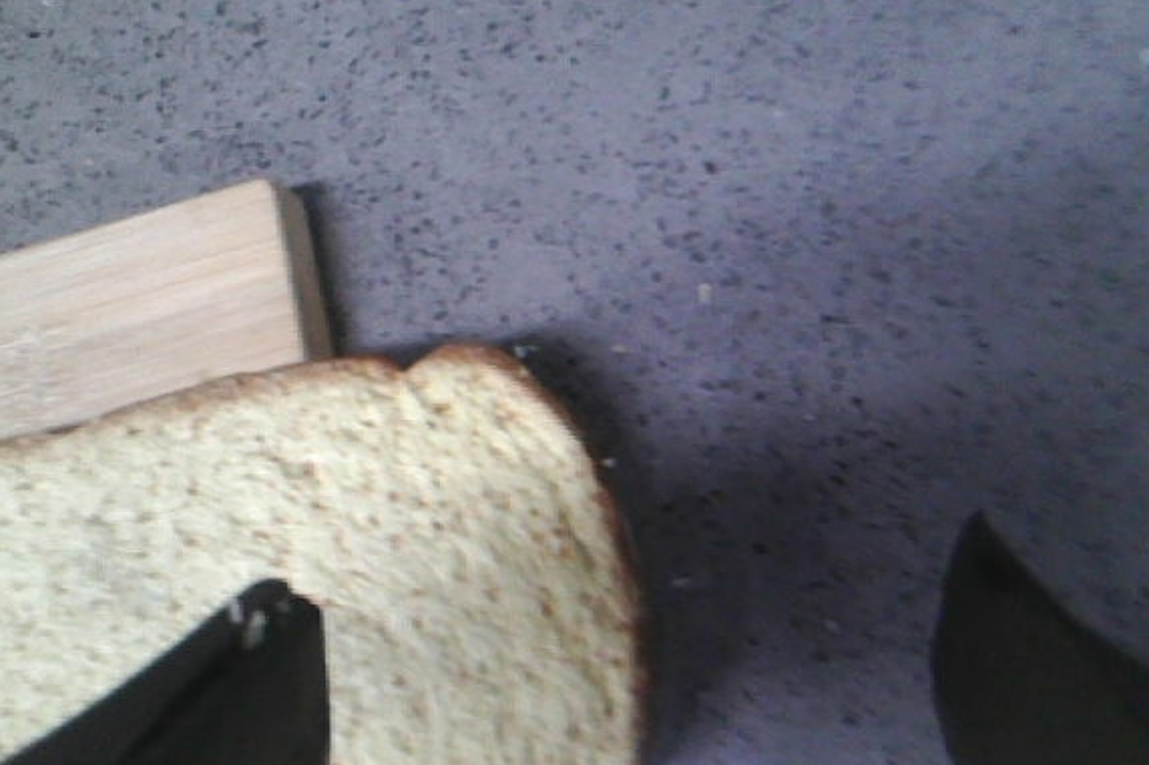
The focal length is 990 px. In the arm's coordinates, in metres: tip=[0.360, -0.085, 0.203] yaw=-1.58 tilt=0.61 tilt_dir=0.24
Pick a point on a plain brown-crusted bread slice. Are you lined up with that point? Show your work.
Plain brown-crusted bread slice: pixel (428, 496)
Spot straight below the gripper: (700, 626)
Gap right in the picture ~ -0.047 m
Gap up in the picture ~ 0.025 m
Picture right, in the arm's axes = (cos(yaw), sin(yaw)) = (cos(-1.58), sin(-1.58)) = (-0.009, -1.000)
Picture up, in the arm's axes = (-sin(yaw), cos(yaw)) = (1.000, -0.009)
Move = gap right * picture right + gap up * picture up = -0.047 * (-0.009, -1.000) + 0.025 * (1.000, -0.009) = (0.025, 0.047) m
New position = tip + move = (0.360, -0.085) + (0.025, 0.047) = (0.385, -0.038) m
Length of the move = sqrt(0.025**2 + 0.047**2) = 0.053 m
Lined up (within 0.02 m)? 0.053 >= 0.02, so no
